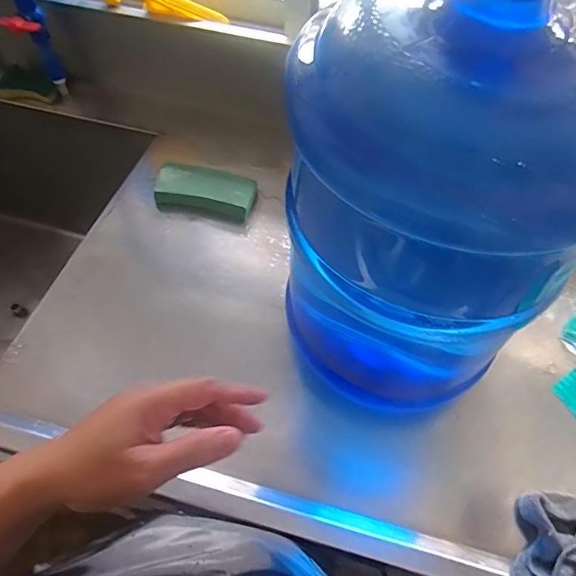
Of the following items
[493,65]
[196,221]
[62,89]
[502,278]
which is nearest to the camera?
[493,65]

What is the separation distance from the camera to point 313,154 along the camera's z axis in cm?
30.4

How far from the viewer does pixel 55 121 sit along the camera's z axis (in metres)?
1.207

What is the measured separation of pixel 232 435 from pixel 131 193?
504mm

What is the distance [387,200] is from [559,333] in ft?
1.387

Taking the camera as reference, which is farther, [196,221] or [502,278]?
[196,221]

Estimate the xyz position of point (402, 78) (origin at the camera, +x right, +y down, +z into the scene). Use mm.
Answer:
(70, -128, 278)

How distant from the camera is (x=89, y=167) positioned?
1382 millimetres

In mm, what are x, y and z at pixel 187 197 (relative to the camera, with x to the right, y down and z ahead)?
(-151, -136, 709)

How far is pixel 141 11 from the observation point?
748 mm

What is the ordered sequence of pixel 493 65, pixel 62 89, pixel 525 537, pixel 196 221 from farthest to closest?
pixel 62 89 > pixel 196 221 > pixel 525 537 > pixel 493 65

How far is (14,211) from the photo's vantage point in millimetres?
1272

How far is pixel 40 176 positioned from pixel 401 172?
4.121 ft

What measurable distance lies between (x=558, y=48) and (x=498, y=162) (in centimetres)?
6.9

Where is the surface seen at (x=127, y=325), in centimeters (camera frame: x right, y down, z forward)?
(-20.6, 4.7, 62.1)

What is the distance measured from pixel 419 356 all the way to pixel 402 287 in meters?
0.119

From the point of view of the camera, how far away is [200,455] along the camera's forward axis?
31.9cm

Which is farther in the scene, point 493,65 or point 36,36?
point 36,36

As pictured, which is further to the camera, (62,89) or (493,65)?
(62,89)

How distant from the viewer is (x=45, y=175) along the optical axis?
1.297 meters

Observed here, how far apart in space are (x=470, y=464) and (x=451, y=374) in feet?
0.398

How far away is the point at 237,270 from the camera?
66.2cm

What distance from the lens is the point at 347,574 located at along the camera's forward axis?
1.035m
